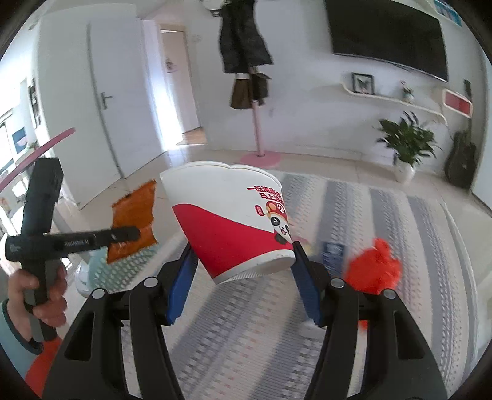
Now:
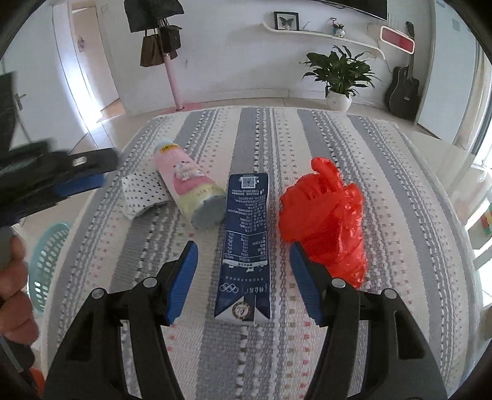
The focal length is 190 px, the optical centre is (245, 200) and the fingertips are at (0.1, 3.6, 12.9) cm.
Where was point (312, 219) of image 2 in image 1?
[366, 280]
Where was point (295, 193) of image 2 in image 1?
[359, 260]
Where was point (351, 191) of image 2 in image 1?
[395, 263]
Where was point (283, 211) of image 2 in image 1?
[350, 271]
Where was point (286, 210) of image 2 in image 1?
[351, 270]
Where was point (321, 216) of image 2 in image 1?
[371, 278]
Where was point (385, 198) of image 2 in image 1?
[419, 271]
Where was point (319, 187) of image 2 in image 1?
[374, 258]
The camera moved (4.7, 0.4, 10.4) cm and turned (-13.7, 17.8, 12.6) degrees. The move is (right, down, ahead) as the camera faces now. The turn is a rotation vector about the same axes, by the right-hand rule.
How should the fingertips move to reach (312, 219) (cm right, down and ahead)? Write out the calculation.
Match in image 1: (366, 280)
Lens distortion: too large to triangulate
Estimated depth: about 15.4 cm
Right of the camera: about 5.7 cm
Down from the camera: about 1.7 cm
Offset = (right, down, depth) - fingertips = (5.7, 1.7, 15.4) - (0.1, 3.6, 12.9) = (5.6, -1.9, 2.5) cm
Would closing now pinch that exact spot? no
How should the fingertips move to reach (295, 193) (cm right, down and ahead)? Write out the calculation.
Match in image 1: (359, 260)
Lens distortion: too large to triangulate
Estimated depth: about 18.7 cm
Right of the camera = (x - centre x) * depth / focal length = (295 - 245) * 18.7 / 190 = 4.9 cm
Down from the camera = (y - centre y) * depth / focal length = (193 - 200) * 18.7 / 190 = -0.7 cm
Offset = (right, down, depth) - fingertips = (4.9, -0.7, 18.7) - (0.1, 3.6, 12.9) = (4.8, -4.3, 5.8) cm
Would closing now pinch that exact spot? no
